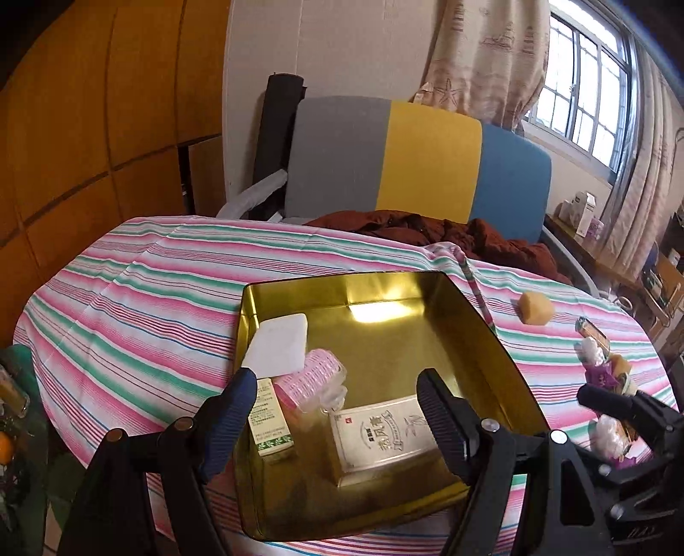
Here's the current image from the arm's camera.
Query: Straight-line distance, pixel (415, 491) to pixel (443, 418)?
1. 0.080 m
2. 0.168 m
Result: 2. 0.168 m
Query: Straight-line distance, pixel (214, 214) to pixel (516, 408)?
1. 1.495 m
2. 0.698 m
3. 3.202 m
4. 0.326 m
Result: 1. 1.495 m
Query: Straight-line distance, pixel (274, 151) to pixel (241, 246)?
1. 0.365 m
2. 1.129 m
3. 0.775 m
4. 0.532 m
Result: 3. 0.775 m
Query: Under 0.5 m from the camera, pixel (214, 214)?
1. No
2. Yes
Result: 1. No
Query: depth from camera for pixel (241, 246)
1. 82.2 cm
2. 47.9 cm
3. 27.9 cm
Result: 2. 47.9 cm
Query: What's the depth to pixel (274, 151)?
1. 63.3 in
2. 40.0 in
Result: 2. 40.0 in
